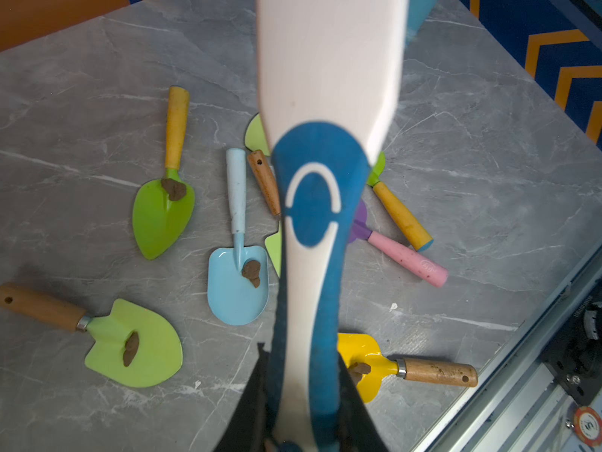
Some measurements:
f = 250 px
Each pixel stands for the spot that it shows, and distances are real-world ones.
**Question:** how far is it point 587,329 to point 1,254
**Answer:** 29.2 inches

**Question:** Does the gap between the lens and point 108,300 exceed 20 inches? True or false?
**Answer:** false

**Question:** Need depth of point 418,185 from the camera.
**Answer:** 14.9 inches

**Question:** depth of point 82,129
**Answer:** 13.4 inches

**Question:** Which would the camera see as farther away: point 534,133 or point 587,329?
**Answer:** point 534,133

